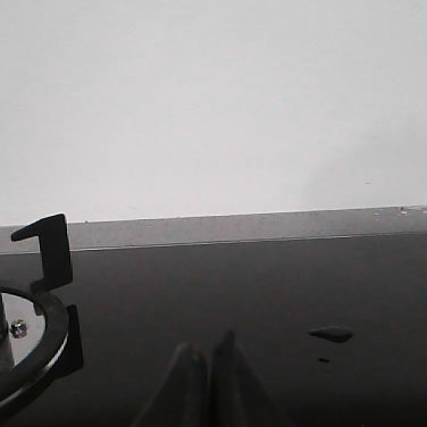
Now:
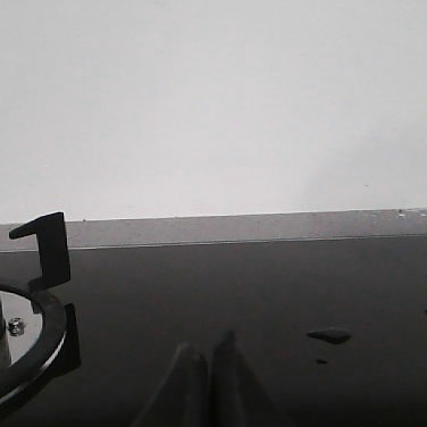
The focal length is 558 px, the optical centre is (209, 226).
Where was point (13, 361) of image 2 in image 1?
[15, 363]
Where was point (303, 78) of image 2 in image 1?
[303, 77]
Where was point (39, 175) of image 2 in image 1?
[40, 177]
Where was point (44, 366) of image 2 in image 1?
[47, 367]
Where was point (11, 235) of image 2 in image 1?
[13, 237]
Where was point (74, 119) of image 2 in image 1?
[74, 121]
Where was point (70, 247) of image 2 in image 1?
[72, 248]
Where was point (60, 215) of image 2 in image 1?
[61, 216]
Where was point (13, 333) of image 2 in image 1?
[15, 335]
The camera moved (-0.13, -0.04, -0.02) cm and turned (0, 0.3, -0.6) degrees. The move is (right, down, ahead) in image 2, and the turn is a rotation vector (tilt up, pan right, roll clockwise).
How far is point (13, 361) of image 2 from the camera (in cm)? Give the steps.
Match in image 1: (15, 363)
Lens distortion: small
Without the rotation = (15, 363) rotated by (0, -0.3, 0.6) degrees = (10, 361)
Disparity in x = 10 − 13 = -3 px, too small to triangulate
Depth ≈ 30.8 cm
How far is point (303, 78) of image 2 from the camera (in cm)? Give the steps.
Match in image 1: (303, 77)
Lens distortion: small
Without the rotation = (303, 77) rotated by (0, -0.3, 0.6) degrees = (302, 78)
Disparity in x = 302 − 303 = -1 px, too small to triangulate
Depth ≈ 53.5 cm
